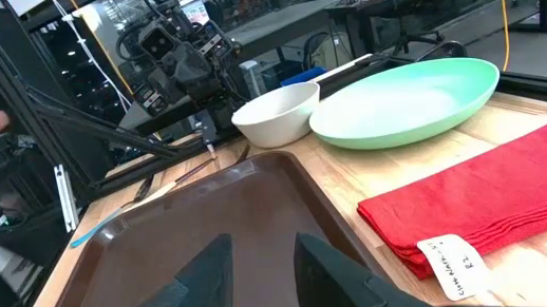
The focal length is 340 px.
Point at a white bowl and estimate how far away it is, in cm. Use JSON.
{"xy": [270, 119], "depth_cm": 56.0}
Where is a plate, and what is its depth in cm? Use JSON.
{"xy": [411, 101], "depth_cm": 55.0}
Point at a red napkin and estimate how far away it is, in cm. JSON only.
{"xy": [489, 200], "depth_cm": 30.0}
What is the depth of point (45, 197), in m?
0.840
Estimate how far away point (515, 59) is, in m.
2.375
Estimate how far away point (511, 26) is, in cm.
282.1
